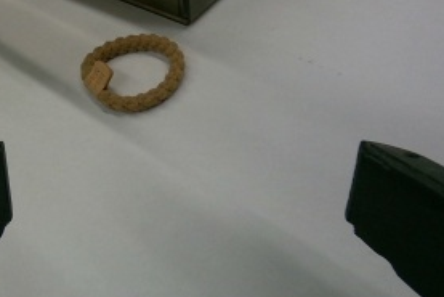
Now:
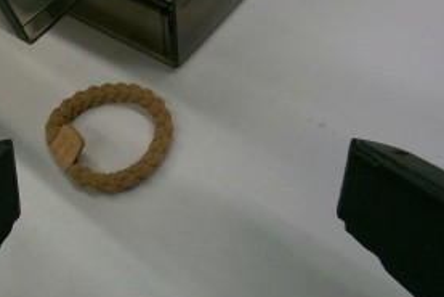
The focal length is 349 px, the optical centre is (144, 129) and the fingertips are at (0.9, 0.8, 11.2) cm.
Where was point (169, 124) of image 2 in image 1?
[181, 61]
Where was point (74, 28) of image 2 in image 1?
[102, 0]
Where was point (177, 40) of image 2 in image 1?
[188, 0]
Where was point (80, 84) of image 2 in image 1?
[109, 37]
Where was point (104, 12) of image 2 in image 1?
out of view
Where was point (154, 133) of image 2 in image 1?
[169, 68]
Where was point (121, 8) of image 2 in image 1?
out of view
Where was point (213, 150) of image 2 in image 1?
[218, 81]
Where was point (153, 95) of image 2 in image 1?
[168, 41]
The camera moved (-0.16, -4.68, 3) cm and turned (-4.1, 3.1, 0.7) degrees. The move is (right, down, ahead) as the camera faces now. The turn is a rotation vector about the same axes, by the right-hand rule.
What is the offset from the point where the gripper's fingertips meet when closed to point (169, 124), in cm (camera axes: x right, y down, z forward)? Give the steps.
In image 1: (181, 61)
Lens distortion: small
Without the rotation = (181, 61) rotated by (4.1, -3.1, -0.7) degrees = (161, 35)
Disparity in y = 35 - 124 = -89 px
Pixels from centre = 35 - 129 = -94 px
Depth = (focal length · move down - pixels from centre · move ahead) / disparity = (349 · (-4.68) - (-94) · 3) / (-89) = (-1633.32 - (-282)) / (-89) = -1351.32 / (-89) = 15.2 cm
Right of the camera = (x - centre x) · depth / focal length = (169 - 144) · 15.2 / 349 = 1.1 cm
Down from the camera = (y - centre y) · depth / focal length = (124 - 129) · 15.2 / 349 = -0.2 cm
From the fingertips = (right, down, depth) - fingertips = (1.1, -0.2, 15.2) - (0.9, 0.8, 11.2) = (0.2, -1.0, 4.0) cm
Is that point where the fingertips would close? no
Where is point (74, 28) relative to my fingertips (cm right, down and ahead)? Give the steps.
In image 1: (102, 0)
Lens distortion: small
Without the rotation = (102, 0) rotated by (4.1, -3.1, -0.7) degrees = (79, -30)
Disparity in y = -30 - 28 = -58 px
Pixels from centre = -30 - 129 = -159 px
Depth = (focal length · move down - pixels from centre · move ahead) / disparity = (349 · (-4.68) - (-159) · 3) / (-58) = (-1633.32 - (-477)) / (-58) = -1156.32 / (-58) = 19.9 cm
Right of the camera = (x - centre x) · depth / focal length = (74 - 144) · 19.9 / 349 = -4.0 cm
Down from the camera = (y - centre y) · depth / focal length = (28 - 129) · 19.9 / 349 = -5.8 cm
From the fingertips = (right, down, depth) - fingertips = (-4.0, -5.8, 19.9) - (0.9, 0.8, 11.2) = (-4.9, -6.6, 8.7) cm
Is that point where the fingertips would close? no
